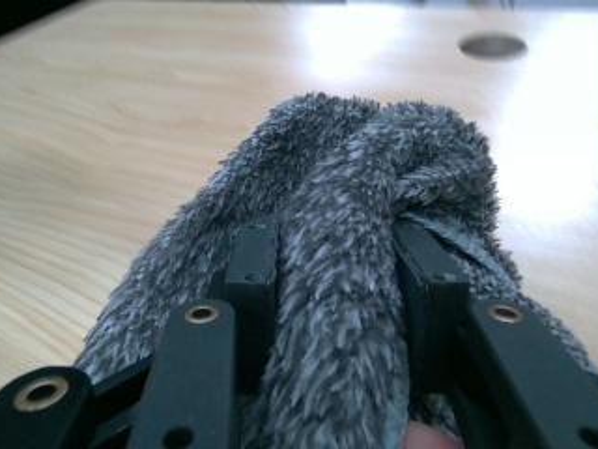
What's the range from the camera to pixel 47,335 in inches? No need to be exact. 7 inches
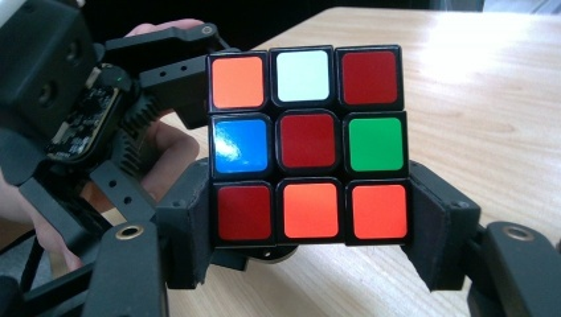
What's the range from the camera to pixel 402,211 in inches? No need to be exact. 3 inches
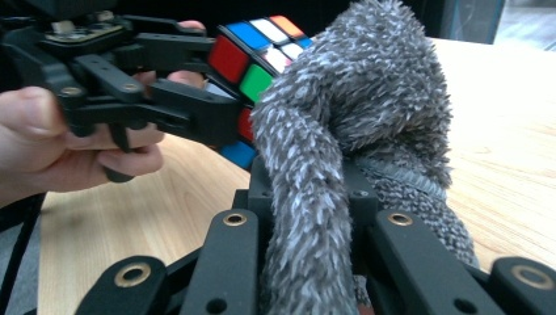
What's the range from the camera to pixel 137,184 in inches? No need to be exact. 12 inches
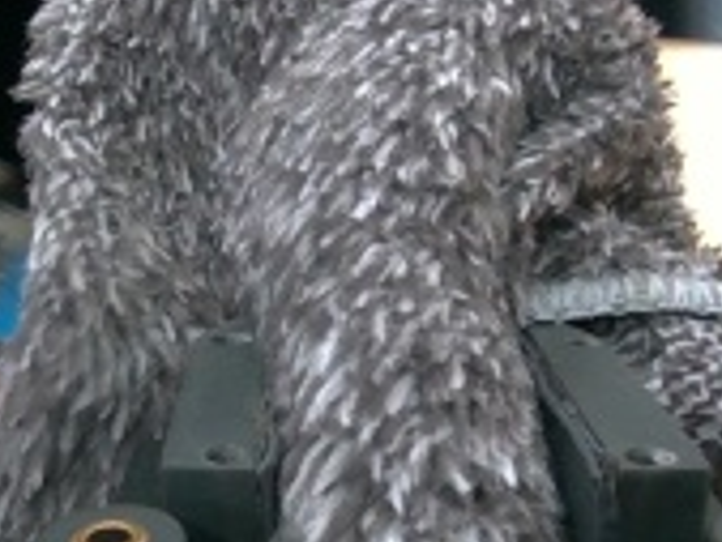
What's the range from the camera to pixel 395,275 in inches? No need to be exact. 3 inches
